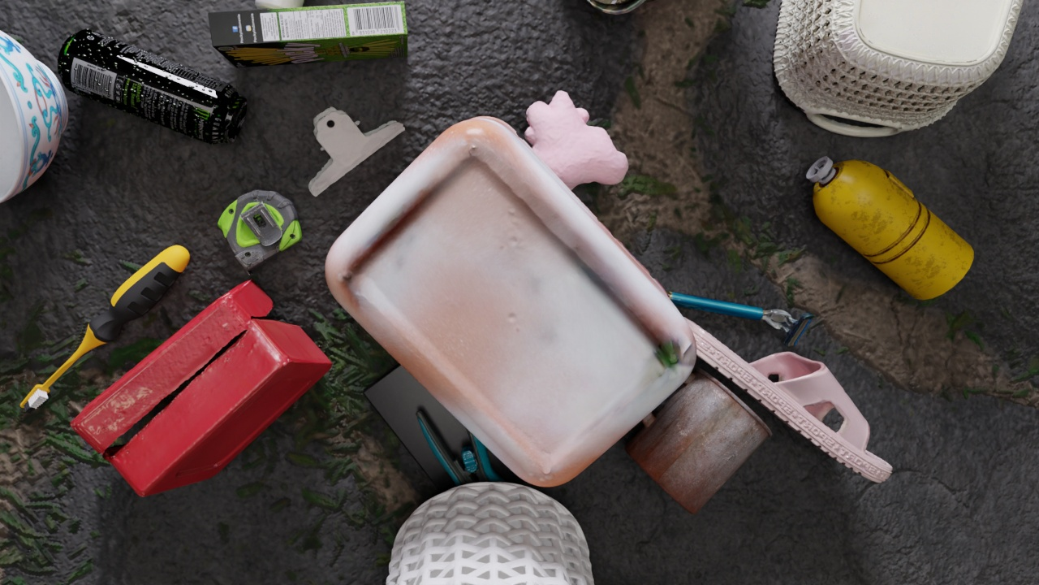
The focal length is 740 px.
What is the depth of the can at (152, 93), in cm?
61.0
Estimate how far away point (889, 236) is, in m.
0.669
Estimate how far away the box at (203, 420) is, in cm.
60.6
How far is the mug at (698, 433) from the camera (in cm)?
68.9
